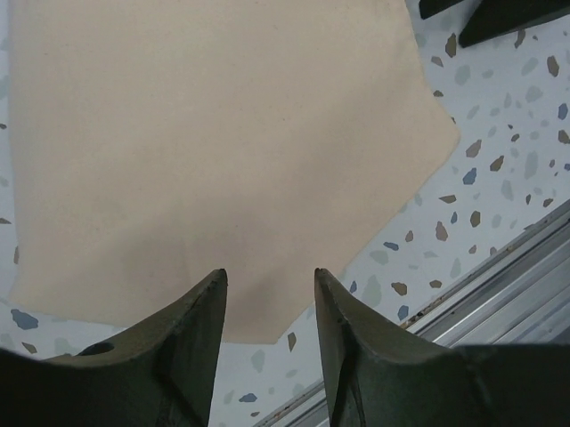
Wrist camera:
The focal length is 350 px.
> What's the depth to the spot at pixel (251, 95) in millimetres? Number only.
209
> Measure the straight-line distance from the spot at pixel (132, 26) to the spot at pixel (427, 292). (in millimetres) Number only.
323
> If you stretched a string from the spot at pixel (319, 186) straight to the spot at pixel (249, 32), how long would it be in millimetres? Number only.
104
